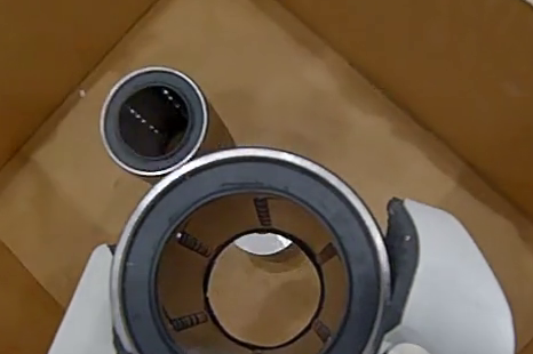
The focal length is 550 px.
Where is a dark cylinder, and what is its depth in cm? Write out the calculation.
Location: (156, 119)
Edge pixels: (106, 150), (201, 90)
Apparent size = √((201 - 106)² + (150 - 90)²) = 112 px
Actual size ≈ 5.1 cm
Depth = focal length · actual size / apparent size = 550 · 5.1 / 112 = 25.0 cm
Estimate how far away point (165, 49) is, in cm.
32.3
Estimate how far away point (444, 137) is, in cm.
28.6
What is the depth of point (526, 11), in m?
0.155
